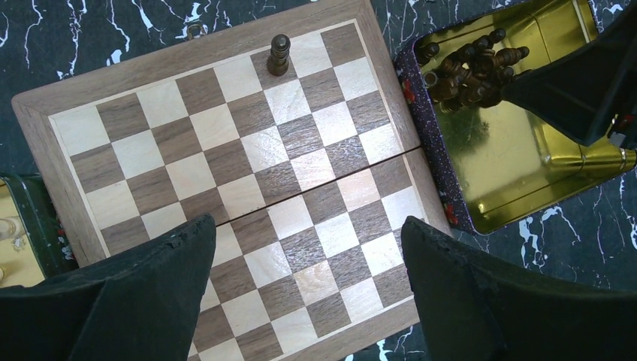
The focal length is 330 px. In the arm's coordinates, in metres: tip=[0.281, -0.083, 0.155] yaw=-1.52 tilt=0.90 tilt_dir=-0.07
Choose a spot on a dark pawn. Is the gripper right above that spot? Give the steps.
Dark pawn: pixel (279, 50)
Where the gripper would land: (286, 207)
Gap right in the image ~ -0.009 m
Gap up in the image ~ 0.109 m
Image right, in the arm's axes = (cos(yaw), sin(yaw)) = (cos(-1.52), sin(-1.52)) = (0.051, -0.999)
Image up, in the arm's axes = (-sin(yaw), cos(yaw)) = (0.999, 0.051)
Move = gap right * image right + gap up * image up = -0.009 * (0.051, -0.999) + 0.109 * (0.999, 0.051) = (0.108, 0.015) m
Target = tip + move = (0.281, -0.083) + (0.108, 0.015) = (0.389, -0.068) m
Distance to move = sqrt(0.108**2 + 0.015**2) = 0.109 m
Lined up (within 0.02 m)? 0.109 >= 0.02, so no
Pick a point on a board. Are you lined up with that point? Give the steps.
Board: pixel (171, 139)
Where the gripper would land: (286, 207)
Gap right in the image ~ -0.089 m
Gap up in the image ~ 0.053 m
Image right, in the arm's axes = (cos(yaw), sin(yaw)) = (cos(-1.52), sin(-1.52)) = (0.051, -0.999)
Image up, in the arm's axes = (-sin(yaw), cos(yaw)) = (0.999, 0.051)
Move = gap right * image right + gap up * image up = -0.089 * (0.051, -0.999) + 0.053 * (0.999, 0.051) = (0.048, 0.092) m
Target = tip + move = (0.281, -0.083) + (0.048, 0.092) = (0.329, 0.009) m
Distance to move = sqrt(0.048**2 + 0.092**2) = 0.104 m
Lined up (within 0.02 m)? 0.104 >= 0.02, so no
